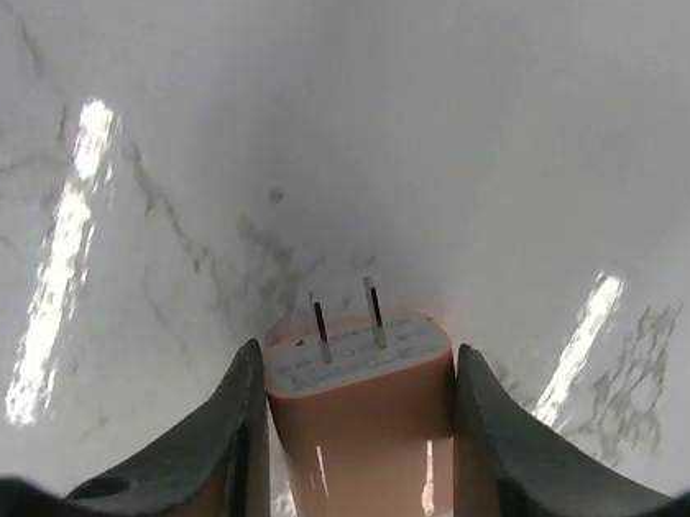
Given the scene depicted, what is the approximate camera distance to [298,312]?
15.6 centimetres

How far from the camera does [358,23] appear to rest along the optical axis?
13.8 centimetres

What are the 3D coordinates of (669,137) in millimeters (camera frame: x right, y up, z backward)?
(80, 30, -156)

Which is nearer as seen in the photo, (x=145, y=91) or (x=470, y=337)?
(x=145, y=91)

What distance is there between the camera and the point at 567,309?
0.547 ft

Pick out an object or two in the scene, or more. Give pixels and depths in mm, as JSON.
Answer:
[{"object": "white marble table", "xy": [582, 102], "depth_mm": 150}, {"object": "pink block", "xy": [365, 439], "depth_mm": 128}]

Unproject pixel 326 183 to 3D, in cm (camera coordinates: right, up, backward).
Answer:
(-0.4, 1.7, -14.7)

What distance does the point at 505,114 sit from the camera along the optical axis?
14.8cm

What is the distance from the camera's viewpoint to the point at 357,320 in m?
0.158

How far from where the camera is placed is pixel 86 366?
15.2 centimetres

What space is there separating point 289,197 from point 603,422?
11.1 cm

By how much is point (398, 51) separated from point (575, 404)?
107 millimetres

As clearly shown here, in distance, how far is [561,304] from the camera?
6.54 inches

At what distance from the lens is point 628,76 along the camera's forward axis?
15.0 cm

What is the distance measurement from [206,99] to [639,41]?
100 mm

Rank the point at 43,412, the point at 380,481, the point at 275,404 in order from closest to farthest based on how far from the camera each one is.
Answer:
the point at 275,404
the point at 380,481
the point at 43,412

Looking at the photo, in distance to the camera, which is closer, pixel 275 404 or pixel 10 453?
pixel 275 404

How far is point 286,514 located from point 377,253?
0.239 ft
